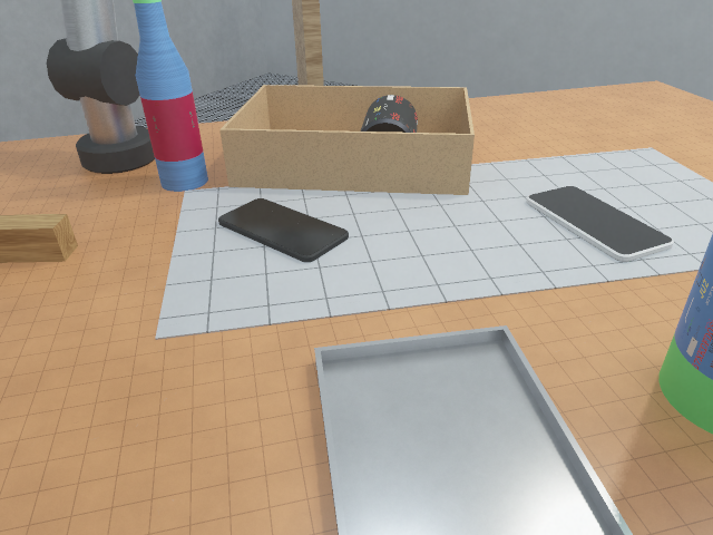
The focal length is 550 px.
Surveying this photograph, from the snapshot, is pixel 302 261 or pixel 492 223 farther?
pixel 492 223

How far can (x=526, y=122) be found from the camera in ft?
2.908

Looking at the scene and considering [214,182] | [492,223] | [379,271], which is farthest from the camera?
[214,182]

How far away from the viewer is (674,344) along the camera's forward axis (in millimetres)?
377

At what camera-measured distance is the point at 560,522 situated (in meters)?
0.307

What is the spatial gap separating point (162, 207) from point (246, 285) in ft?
0.699

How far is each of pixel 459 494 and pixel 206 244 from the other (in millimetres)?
370

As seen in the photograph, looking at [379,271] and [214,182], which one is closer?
[379,271]

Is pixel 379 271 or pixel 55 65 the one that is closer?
pixel 379 271

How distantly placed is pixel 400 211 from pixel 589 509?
15.20 inches

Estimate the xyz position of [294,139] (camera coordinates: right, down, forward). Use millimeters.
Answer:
(-73, -152, 650)

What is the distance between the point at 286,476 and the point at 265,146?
427 millimetres

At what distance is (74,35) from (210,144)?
0.224 m

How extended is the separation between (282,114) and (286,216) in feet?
0.964

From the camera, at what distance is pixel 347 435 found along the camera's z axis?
14.21 inches

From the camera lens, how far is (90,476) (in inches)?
13.46

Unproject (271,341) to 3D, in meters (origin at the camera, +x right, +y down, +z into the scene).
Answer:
(-0.069, 0.060, 0.446)

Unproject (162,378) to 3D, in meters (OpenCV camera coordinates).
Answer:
(-0.147, 0.084, 0.413)

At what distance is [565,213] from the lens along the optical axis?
0.599 meters

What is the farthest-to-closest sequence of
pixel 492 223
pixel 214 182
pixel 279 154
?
pixel 214 182 → pixel 279 154 → pixel 492 223

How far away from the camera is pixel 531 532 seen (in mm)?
302

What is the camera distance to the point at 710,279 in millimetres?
334

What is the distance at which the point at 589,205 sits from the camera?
0.614m
